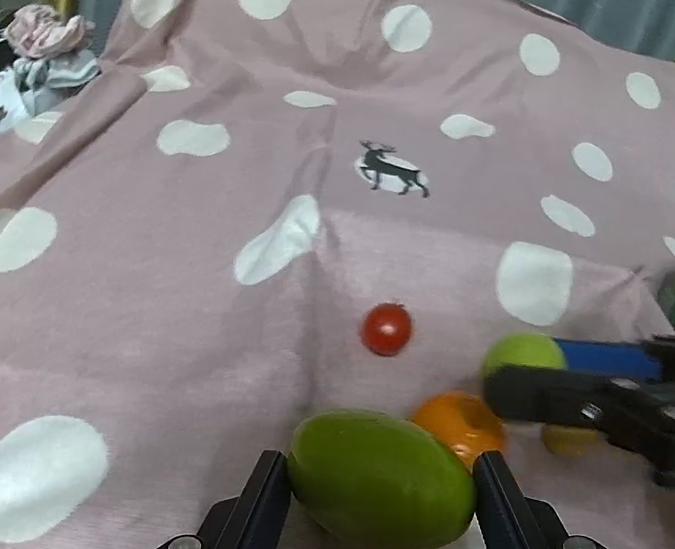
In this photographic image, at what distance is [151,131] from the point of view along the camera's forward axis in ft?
1.27

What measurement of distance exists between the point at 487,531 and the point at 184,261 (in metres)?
0.23

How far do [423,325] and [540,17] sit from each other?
579mm

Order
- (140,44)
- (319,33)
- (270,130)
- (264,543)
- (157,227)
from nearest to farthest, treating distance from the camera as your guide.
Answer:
1. (264,543)
2. (157,227)
3. (270,130)
4. (140,44)
5. (319,33)

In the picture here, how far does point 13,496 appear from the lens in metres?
0.14

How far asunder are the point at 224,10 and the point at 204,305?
0.45m

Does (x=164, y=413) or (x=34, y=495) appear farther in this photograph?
(x=164, y=413)

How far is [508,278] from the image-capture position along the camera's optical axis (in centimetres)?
30.1

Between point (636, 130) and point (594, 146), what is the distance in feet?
0.31

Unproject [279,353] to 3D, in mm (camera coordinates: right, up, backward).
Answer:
(-26, -34, -194)

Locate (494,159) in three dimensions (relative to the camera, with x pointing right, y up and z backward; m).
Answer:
(0.177, 0.138, -0.492)

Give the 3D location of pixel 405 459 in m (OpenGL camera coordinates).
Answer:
(0.015, -0.042, -0.095)

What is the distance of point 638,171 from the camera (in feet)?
1.85

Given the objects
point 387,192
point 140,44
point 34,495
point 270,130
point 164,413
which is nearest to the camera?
point 34,495

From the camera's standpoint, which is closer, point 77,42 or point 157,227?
point 157,227

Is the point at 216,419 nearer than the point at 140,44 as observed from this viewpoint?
Yes

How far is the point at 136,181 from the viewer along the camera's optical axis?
32.6 cm

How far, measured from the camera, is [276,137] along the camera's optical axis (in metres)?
0.42

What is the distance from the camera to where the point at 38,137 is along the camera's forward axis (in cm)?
32.5

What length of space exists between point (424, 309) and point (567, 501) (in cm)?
14.4

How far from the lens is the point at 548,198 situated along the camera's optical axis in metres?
0.46

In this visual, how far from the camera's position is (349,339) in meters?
0.24
